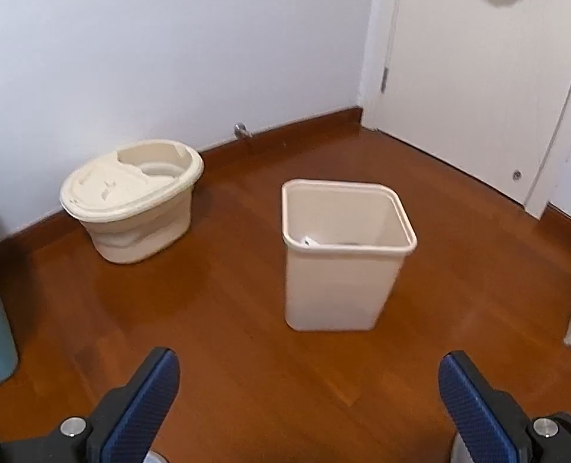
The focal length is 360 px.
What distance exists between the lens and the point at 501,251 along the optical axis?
1034 millimetres

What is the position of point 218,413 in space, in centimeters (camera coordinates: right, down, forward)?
(-13.0, 33.9, 61.3)

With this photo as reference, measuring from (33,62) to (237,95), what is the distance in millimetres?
711

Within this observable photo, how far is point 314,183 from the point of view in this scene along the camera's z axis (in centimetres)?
75.2

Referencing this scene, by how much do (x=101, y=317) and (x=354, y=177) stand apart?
3.156 ft

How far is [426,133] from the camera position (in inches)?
58.39

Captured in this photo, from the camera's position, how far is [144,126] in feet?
3.374

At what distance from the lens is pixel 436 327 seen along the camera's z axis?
2.595 feet

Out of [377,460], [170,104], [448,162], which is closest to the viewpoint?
[377,460]

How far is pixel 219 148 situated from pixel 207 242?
1.412 feet

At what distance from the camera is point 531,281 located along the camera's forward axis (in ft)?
3.067

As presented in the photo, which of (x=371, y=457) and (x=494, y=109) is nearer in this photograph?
(x=371, y=457)

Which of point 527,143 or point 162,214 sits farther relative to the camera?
point 527,143

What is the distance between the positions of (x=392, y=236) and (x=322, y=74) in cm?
99.0

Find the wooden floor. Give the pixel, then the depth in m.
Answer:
[247, 344], 0.741 m

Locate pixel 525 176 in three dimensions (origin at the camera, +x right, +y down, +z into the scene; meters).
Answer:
(0.945, -0.233, 1.200)

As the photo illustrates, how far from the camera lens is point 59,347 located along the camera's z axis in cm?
68.3

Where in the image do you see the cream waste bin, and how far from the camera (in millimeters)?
[344, 254], 616 millimeters

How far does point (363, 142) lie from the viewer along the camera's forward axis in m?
1.563
